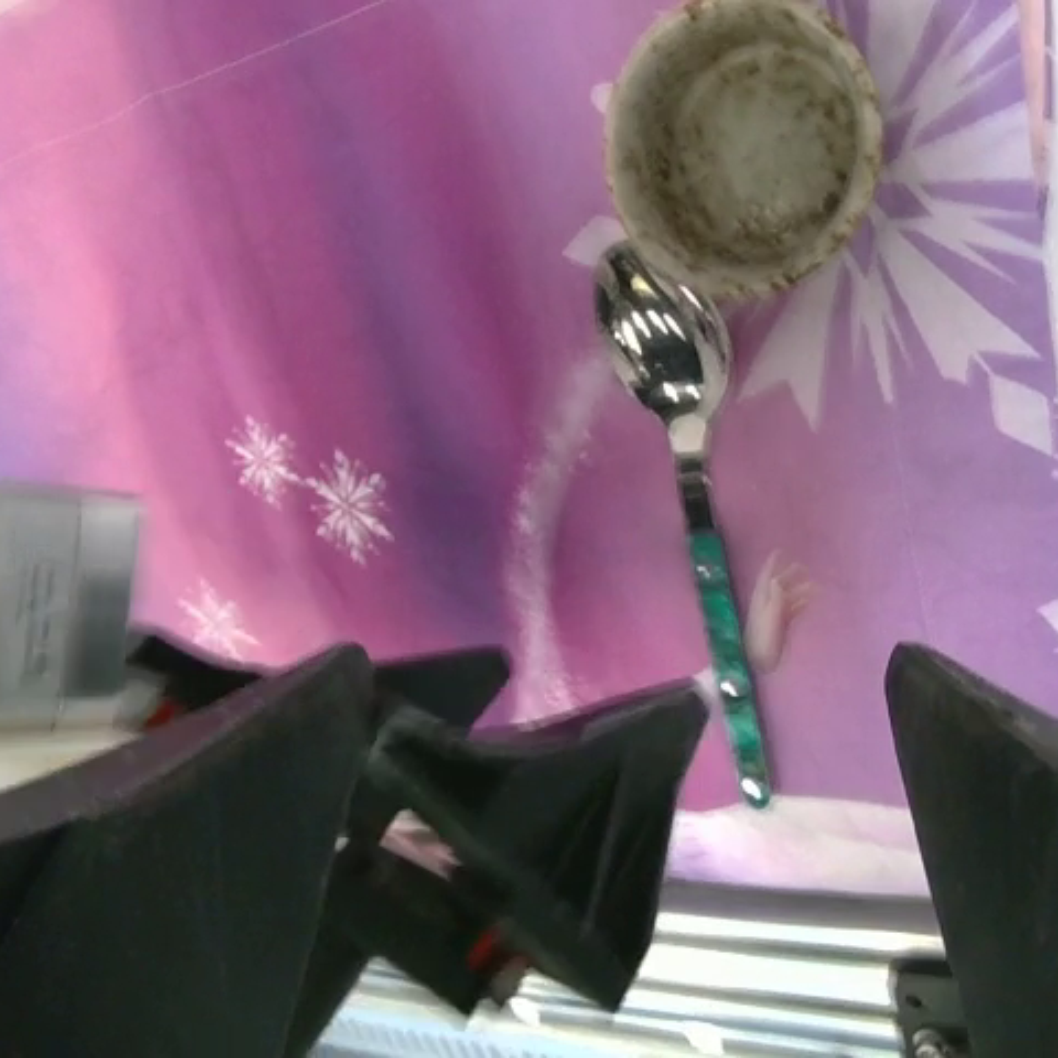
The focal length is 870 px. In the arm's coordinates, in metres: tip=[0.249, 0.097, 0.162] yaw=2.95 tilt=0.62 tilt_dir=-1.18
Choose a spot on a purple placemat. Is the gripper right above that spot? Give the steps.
Purple placemat: pixel (270, 247)
Where the gripper would land: (803, 450)
Gap right in the image ≈ -0.205 m
Gap up in the image ≈ 0.058 m
Image right, in the arm's axes = (cos(yaw), sin(yaw)) = (cos(2.95), sin(2.95)) = (-0.982, 0.190)
Image up, in the arm's axes = (-sin(yaw), cos(yaw)) = (-0.190, -0.982)
Move = gap right × image right + gap up × image up = -0.205 × (-0.982, 0.190) + 0.058 × (-0.190, -0.982) = (0.190, -0.096) m
Goal = tip + move = (0.249, 0.097) + (0.190, -0.096) = (0.439, 0.001) m
Distance to move = √(0.190² + (-0.096)²) = 0.213 m
Lined up (within 0.02 m)? 0.213 ≥ 0.02, so no
